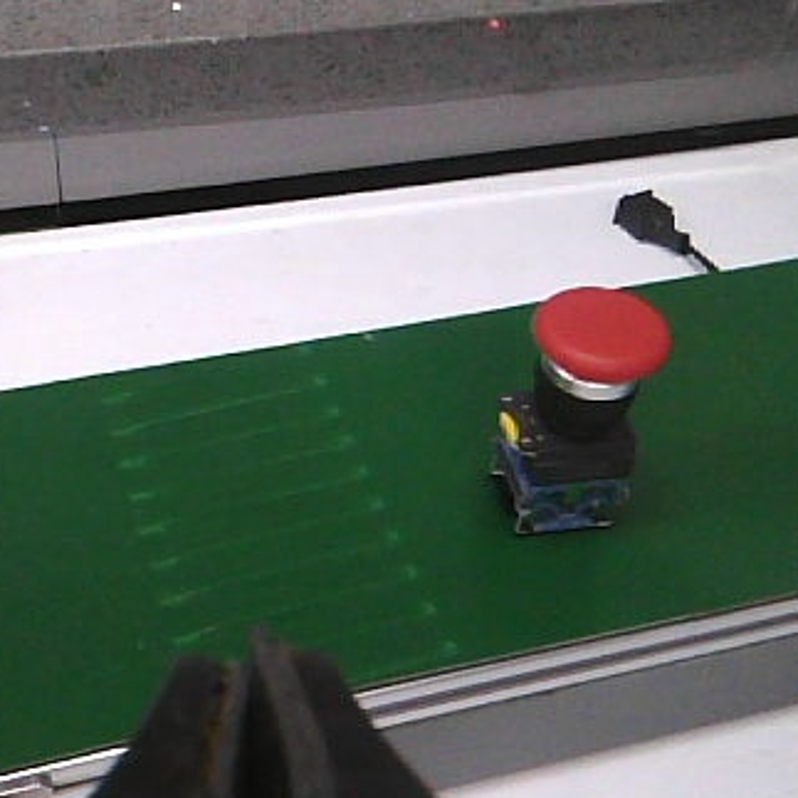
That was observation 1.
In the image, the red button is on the right.
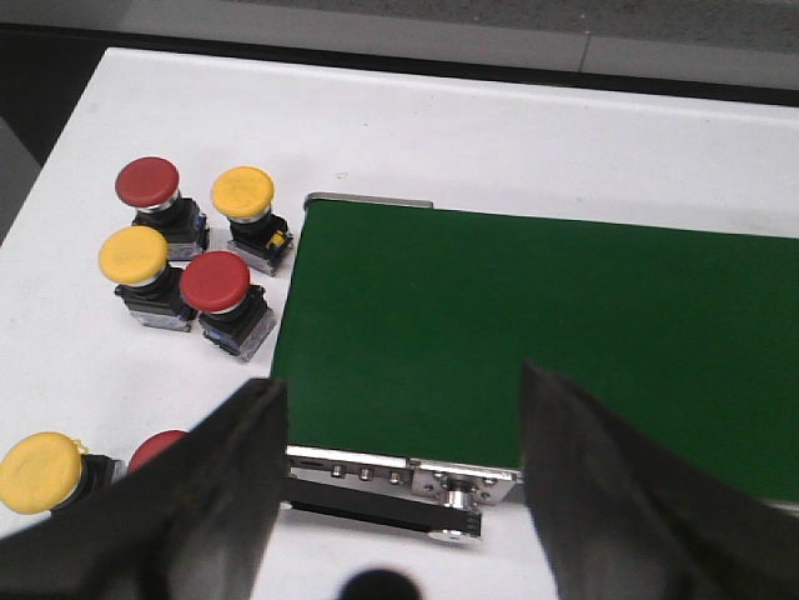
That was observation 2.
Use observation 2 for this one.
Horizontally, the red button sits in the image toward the left.
